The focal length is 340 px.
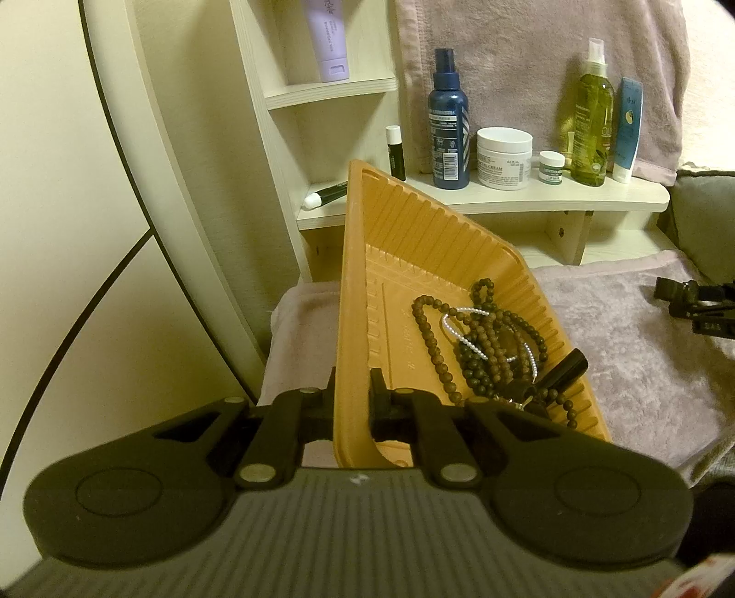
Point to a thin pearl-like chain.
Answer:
(477, 351)

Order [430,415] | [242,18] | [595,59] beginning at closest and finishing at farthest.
1. [430,415]
2. [242,18]
3. [595,59]

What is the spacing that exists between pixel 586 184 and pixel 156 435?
0.451 meters

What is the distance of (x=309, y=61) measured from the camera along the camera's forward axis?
0.309m

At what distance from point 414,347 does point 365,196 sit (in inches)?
5.40

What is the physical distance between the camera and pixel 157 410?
37.6 centimetres

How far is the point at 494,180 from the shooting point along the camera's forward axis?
1.100 feet

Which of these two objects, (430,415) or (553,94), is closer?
(430,415)

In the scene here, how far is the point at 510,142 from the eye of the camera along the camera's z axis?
0.304 m

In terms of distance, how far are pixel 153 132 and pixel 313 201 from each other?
220mm

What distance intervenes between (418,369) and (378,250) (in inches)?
5.15

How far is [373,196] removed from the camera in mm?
296

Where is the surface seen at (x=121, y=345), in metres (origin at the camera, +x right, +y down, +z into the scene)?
(-0.281, 0.064, 0.327)

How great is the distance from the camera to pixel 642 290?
31.7cm

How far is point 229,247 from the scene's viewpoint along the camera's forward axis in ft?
1.593

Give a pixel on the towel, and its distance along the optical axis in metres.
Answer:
[643,359], 0.251 metres

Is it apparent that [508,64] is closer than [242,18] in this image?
No

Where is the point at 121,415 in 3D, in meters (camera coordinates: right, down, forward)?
(-0.278, 0.144, 0.306)

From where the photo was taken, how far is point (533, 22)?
0.820ft
